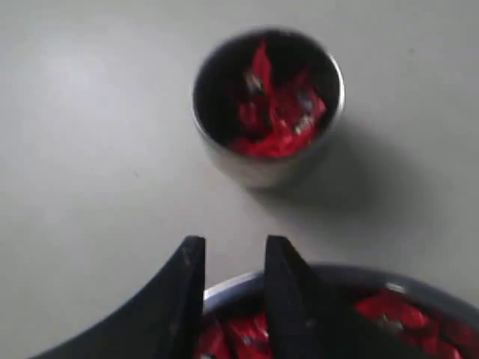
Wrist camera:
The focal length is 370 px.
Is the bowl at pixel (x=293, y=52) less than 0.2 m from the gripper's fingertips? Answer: Yes
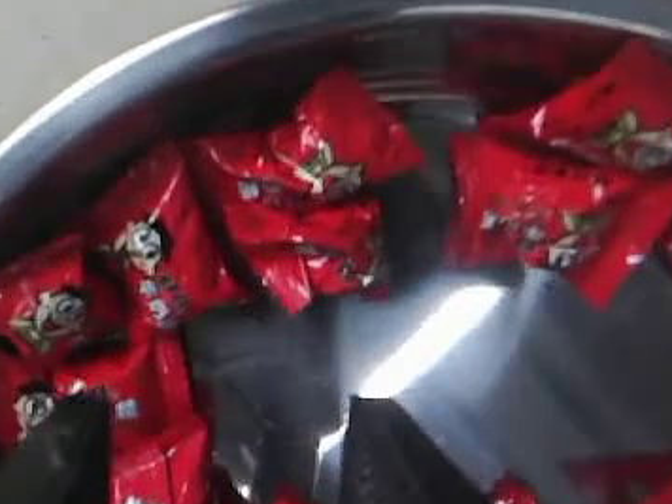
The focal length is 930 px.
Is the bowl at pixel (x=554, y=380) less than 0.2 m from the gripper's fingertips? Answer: Yes
